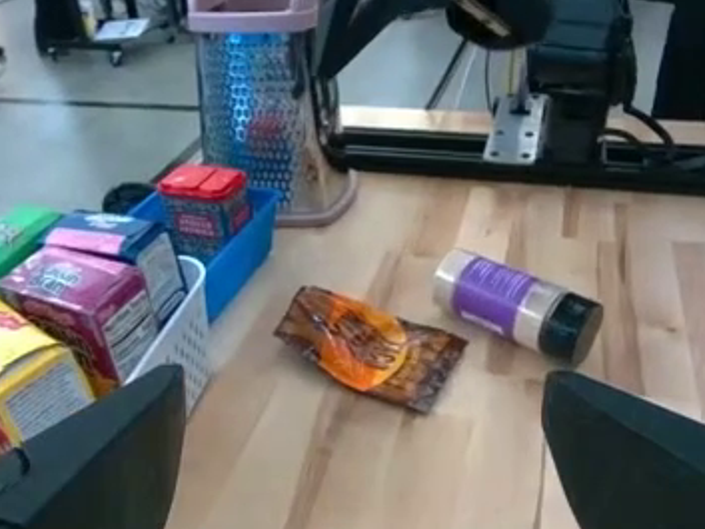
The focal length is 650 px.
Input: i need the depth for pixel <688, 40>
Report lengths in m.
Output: 0.853 meters
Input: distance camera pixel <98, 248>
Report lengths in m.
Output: 0.352 meters
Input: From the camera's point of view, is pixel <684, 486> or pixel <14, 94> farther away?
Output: pixel <14, 94>
